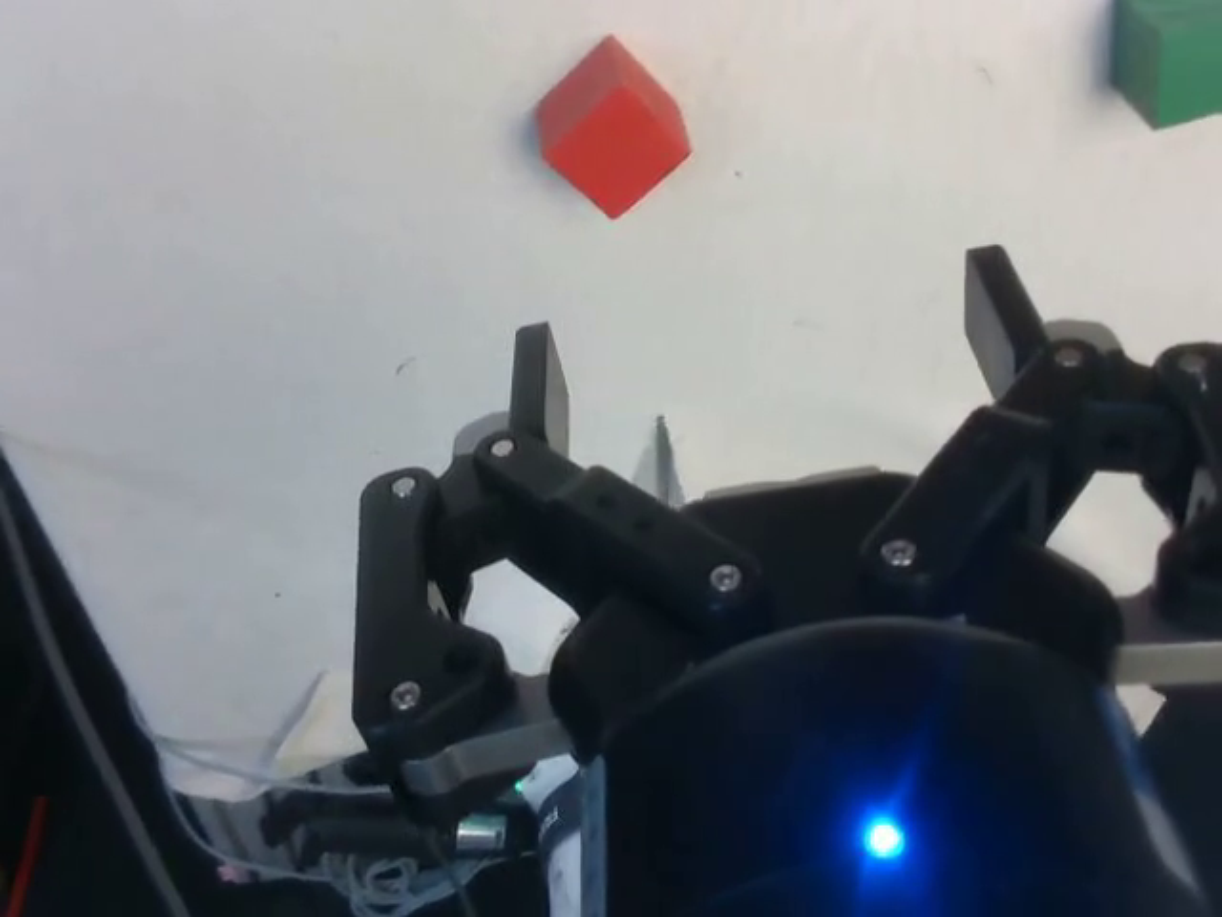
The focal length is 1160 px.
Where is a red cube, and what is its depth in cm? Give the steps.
Location: (611, 125)
Edge pixels: (562, 79), (659, 182)
Span in pixels = sqrt((659 - 562)^2 + (182 - 79)^2) = 141 px
Real span: about 6.6 cm
Distance from the camera = focal length * real span / span in pixels = 1160 * 6.6 / 141 = 54.3 cm
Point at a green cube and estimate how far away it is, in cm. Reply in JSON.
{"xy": [1169, 58], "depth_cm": 51.6}
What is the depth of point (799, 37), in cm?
54.5
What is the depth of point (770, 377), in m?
0.687
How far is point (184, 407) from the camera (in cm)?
66.1
